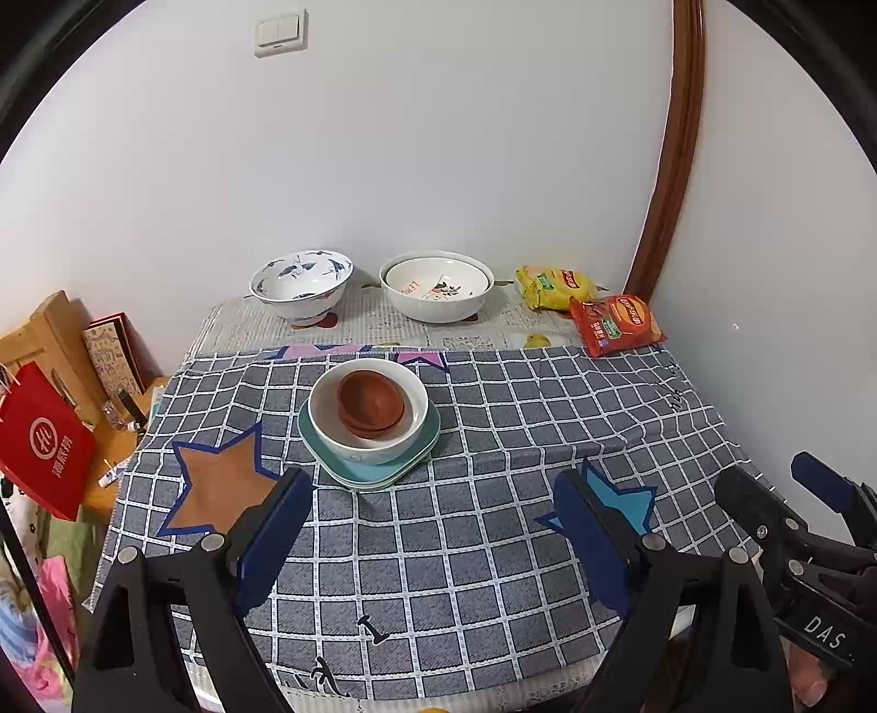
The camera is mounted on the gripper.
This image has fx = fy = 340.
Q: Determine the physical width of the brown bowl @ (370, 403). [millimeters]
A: About 73 millimeters across.
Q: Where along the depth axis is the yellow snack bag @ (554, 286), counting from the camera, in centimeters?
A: I'd say 59.9 centimeters.
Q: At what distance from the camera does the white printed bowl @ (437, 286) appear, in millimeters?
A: It's roughly 630 millimeters from the lens.
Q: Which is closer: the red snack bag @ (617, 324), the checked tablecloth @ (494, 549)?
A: The checked tablecloth, I think.
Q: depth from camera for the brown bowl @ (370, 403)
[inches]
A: The depth is 14.1 inches.
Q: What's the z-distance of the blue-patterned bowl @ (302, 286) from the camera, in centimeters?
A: Around 58.7 centimeters.
